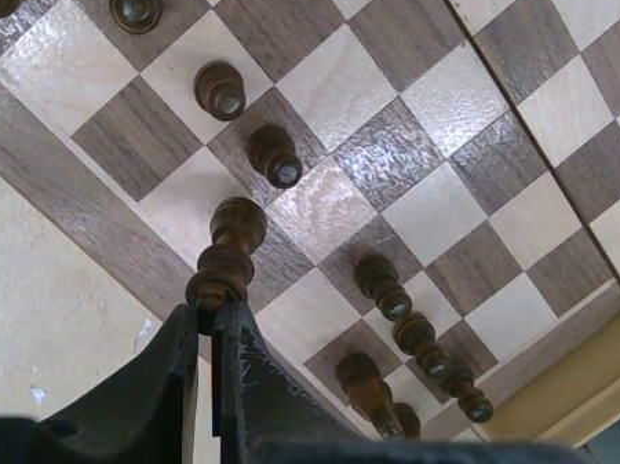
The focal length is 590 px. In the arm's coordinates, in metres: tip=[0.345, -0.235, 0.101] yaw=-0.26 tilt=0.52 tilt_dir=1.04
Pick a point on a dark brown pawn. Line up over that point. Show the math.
Dark brown pawn: pixel (274, 159)
Going straight down, the gripper lands at: (208, 277)
Gap right in the picture: about 0.022 m
Gap up in the picture: about 0.032 m
Picture right, in the arm's axes = (cos(yaw), sin(yaw)) = (cos(-0.26), sin(-0.26)) = (0.966, -0.257)
Picture up, in the arm's axes = (-sin(yaw), cos(yaw)) = (0.257, 0.966)
Move = gap right * picture right + gap up * picture up = 0.022 * (0.966, -0.257) + 0.032 * (0.257, 0.966) = (0.029, 0.025) m
New position = tip + move = (0.345, -0.235) + (0.029, 0.025) = (0.374, -0.210) m
Length of the move = sqrt(0.029^2 + 0.025^2) = 0.038 m
Lined up already (within 0.02 m)? 0.038 >= 0.02, so no
